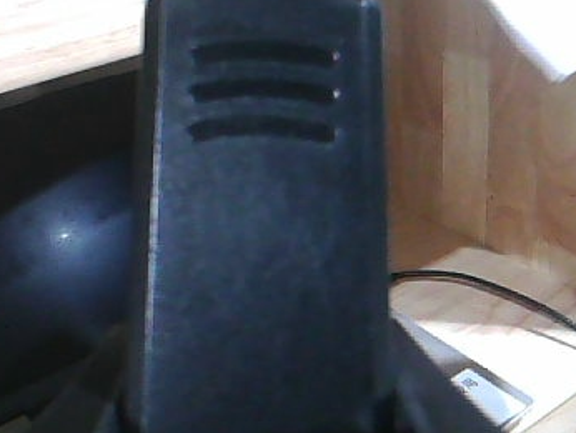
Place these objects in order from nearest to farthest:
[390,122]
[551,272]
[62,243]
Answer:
[62,243] → [551,272] → [390,122]

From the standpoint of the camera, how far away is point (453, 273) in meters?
0.71

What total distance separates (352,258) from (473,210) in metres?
0.67

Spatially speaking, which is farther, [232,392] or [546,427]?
[546,427]

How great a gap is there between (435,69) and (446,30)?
1.56 inches

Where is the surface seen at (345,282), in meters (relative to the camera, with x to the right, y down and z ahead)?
(0.007, 0.008, 0.099)

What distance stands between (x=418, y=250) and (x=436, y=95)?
14.2 cm

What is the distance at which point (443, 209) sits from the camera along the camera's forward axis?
78.4 cm

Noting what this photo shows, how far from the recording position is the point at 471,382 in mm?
580

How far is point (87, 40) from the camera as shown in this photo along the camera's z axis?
28.2cm

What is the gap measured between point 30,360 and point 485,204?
40.6 cm

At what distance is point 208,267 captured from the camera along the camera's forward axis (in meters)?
0.10

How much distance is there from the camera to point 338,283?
0.325 feet

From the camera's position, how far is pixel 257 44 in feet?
0.33

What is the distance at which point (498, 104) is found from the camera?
26.65 inches

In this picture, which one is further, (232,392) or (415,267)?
(415,267)

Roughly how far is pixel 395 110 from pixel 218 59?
2.283 ft

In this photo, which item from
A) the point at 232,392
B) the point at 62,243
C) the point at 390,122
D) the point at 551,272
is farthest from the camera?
the point at 390,122

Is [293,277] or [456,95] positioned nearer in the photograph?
[293,277]

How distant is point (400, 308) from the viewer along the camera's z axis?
0.68 meters

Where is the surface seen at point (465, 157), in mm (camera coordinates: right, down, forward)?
(157, -53, 735)

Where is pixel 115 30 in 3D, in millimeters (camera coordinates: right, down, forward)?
(-62, -66, 288)

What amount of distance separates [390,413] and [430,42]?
64.0cm
